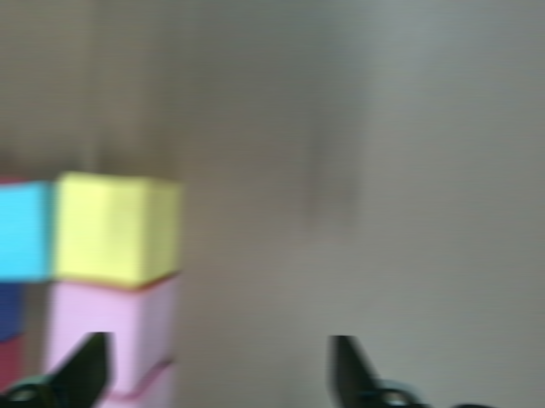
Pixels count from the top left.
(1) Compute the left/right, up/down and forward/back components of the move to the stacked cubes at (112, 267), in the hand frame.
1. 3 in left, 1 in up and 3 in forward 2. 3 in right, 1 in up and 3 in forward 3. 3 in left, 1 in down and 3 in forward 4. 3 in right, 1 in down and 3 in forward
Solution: 1
